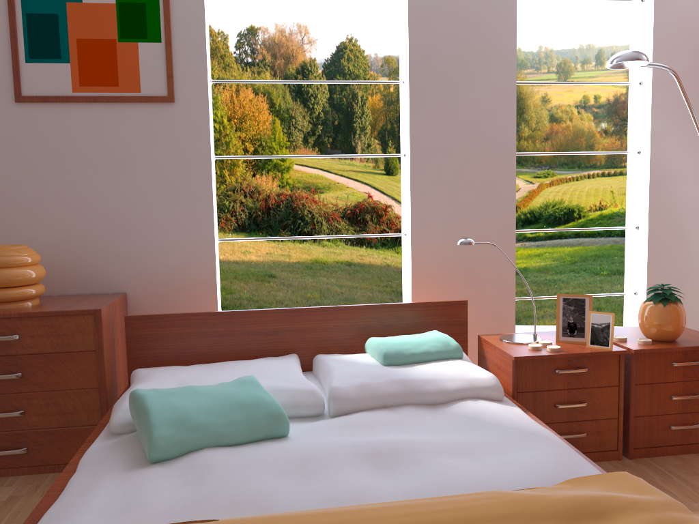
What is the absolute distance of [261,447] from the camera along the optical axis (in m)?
1.68

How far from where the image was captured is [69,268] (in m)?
2.62

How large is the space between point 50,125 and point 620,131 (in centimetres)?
397

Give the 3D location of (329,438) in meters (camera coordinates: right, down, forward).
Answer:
(-0.06, 0.51, 1.75)

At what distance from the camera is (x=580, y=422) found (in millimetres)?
2256

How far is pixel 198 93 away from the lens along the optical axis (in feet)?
8.61

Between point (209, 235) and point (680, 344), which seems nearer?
point (680, 344)

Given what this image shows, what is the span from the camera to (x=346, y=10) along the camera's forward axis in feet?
15.5

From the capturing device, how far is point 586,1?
4.61 metres

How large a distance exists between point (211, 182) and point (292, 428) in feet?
4.12

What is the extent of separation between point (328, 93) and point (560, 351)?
3.16m

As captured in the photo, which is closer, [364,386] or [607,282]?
[364,386]

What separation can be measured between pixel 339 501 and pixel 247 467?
12.3 inches

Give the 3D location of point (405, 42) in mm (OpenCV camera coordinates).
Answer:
(256, -1011, 2788)

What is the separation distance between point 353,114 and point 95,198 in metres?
2.62

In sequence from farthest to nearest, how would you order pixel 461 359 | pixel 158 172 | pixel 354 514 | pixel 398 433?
pixel 158 172
pixel 461 359
pixel 398 433
pixel 354 514

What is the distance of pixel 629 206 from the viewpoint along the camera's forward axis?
3124 mm

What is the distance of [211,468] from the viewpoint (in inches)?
61.3

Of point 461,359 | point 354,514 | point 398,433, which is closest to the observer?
point 354,514

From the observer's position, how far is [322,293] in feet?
16.1

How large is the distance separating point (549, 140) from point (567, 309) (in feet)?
8.99

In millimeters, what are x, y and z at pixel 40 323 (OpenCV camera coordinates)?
(-1140, 228, 2234)

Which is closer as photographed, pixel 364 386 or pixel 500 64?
pixel 364 386
